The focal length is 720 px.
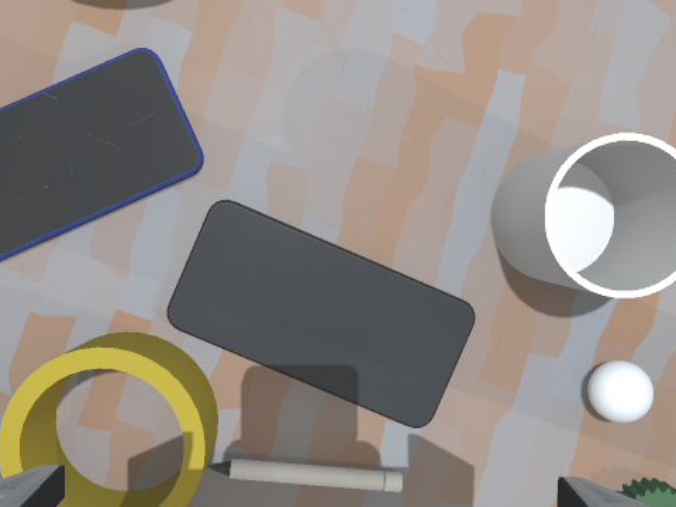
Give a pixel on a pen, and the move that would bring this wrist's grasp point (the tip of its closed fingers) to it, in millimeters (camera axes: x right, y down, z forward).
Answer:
(310, 475), offset (-10, 73, 244)

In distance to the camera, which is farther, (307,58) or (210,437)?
(307,58)

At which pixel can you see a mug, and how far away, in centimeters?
(607, 217), 38.5 centimeters

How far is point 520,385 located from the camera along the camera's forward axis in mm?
391

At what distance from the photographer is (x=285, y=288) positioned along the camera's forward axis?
376mm

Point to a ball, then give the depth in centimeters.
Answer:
[620, 392], 36.2 centimeters

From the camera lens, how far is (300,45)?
0.379m

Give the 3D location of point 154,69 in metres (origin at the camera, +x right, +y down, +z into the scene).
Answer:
(-0.094, -0.094, 0.369)

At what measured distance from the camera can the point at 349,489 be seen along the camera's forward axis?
0.390m

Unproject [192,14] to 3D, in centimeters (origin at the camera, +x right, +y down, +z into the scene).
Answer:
(-7.6, -12.5, 37.6)

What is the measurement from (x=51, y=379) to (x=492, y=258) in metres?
0.229

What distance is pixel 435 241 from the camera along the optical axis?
386 mm

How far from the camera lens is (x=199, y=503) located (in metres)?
0.387

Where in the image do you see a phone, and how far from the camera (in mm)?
(320, 314), 377 mm

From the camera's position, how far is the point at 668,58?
0.387 metres

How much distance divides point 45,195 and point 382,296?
181 mm

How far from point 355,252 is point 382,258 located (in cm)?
1.5

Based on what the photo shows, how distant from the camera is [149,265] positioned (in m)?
0.381

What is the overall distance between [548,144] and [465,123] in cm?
4.6
